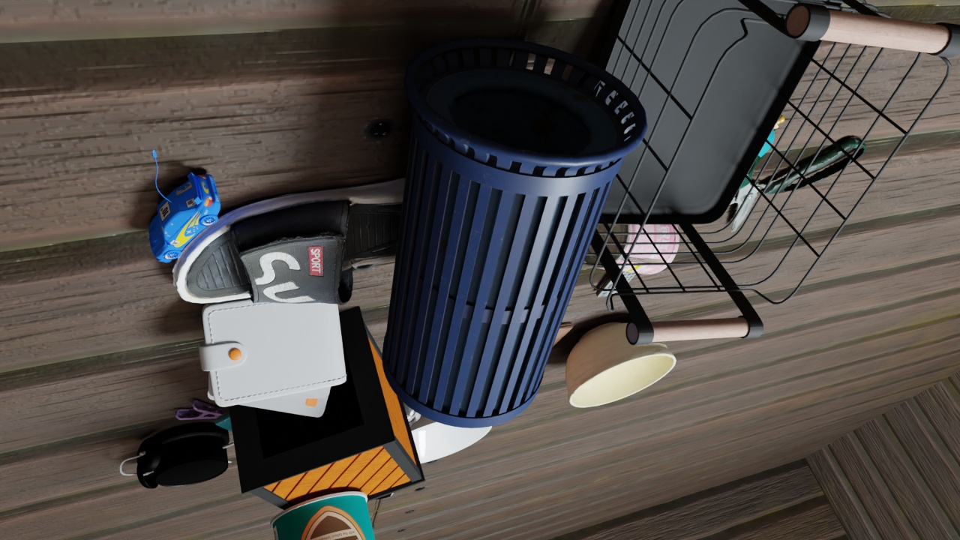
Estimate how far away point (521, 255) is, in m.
0.401
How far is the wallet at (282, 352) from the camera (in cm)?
59.7
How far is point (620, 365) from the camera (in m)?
0.889
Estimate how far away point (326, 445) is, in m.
0.639
